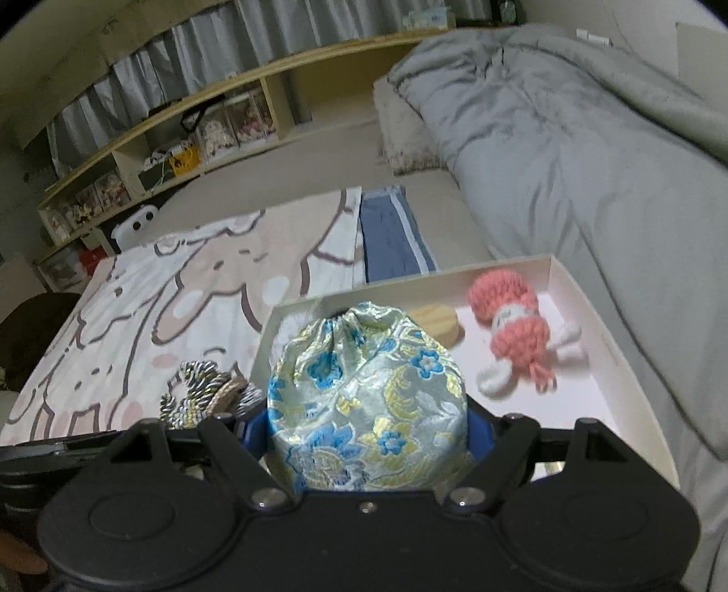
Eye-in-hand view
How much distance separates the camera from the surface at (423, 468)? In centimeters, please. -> It's 9.9 centimeters away.
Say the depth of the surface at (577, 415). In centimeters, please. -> Roughly 23.8 centimeters from the viewpoint.
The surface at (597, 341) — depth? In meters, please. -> About 0.249 meters from the camera.
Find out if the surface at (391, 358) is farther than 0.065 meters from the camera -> Yep.
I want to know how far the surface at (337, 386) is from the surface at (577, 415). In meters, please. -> roughly 0.230 meters
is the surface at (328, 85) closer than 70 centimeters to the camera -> Nope.
